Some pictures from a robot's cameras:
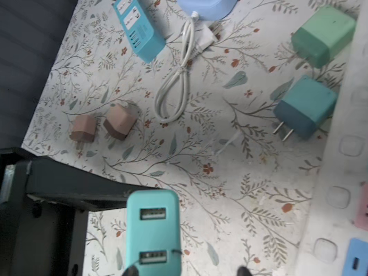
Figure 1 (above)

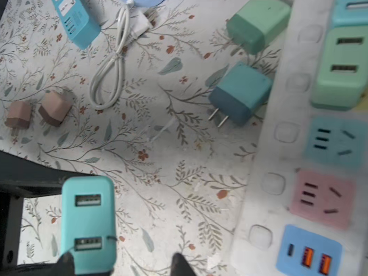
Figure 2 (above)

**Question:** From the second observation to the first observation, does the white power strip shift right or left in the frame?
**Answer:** right

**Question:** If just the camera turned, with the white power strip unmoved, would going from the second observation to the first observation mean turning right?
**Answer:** no

